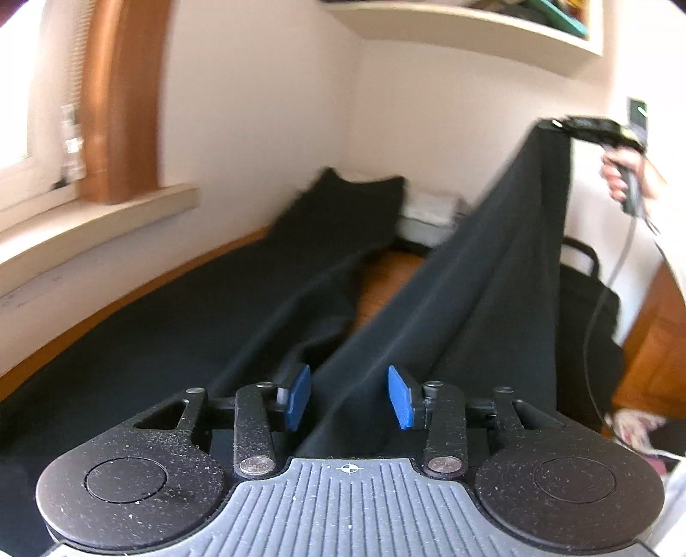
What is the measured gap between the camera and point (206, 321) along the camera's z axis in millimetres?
280

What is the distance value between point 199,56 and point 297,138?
0.926ft

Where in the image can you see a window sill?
(99, 219)

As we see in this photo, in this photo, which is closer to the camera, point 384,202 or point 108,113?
point 108,113

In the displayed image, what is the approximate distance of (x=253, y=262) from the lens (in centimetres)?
39.9

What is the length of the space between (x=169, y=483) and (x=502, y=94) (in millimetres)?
848

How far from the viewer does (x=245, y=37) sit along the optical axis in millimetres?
328

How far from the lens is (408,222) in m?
0.536

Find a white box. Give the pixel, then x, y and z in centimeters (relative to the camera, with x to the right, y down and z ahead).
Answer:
(429, 214), at (13.3, -13.3, 53.4)

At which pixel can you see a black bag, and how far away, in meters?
(588, 300), 0.647 meters

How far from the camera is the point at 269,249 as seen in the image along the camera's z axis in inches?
17.43

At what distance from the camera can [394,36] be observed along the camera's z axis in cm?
59.2

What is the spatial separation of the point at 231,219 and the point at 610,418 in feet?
3.263

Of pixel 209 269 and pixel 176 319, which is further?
pixel 209 269

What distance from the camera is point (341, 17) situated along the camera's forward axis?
0.496 metres

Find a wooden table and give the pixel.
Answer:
[384, 274]

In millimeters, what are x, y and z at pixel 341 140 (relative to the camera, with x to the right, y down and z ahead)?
(-24, -368, 724)

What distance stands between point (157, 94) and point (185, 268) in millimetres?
219

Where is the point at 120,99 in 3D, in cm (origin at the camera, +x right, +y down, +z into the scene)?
(-22.0, -18.3, 20.6)

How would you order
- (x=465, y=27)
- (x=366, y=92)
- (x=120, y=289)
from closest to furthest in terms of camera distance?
(x=120, y=289) < (x=465, y=27) < (x=366, y=92)

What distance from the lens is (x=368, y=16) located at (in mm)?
483
